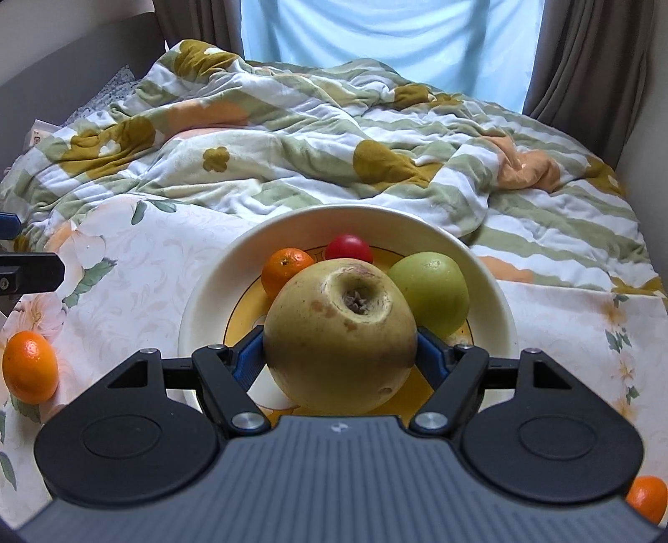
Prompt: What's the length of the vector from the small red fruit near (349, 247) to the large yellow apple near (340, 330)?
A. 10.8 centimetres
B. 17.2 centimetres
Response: A. 10.8 centimetres

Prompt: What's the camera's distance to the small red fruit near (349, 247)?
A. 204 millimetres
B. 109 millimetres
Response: A. 204 millimetres

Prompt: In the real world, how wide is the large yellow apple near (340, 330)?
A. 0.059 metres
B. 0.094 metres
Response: A. 0.059 metres

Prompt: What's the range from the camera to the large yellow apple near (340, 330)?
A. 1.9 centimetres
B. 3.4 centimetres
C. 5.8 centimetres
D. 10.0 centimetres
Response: D. 10.0 centimetres

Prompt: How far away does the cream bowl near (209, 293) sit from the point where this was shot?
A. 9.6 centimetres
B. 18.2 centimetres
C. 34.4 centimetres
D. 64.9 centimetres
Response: B. 18.2 centimetres

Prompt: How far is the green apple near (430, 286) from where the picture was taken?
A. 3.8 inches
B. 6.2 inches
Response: B. 6.2 inches

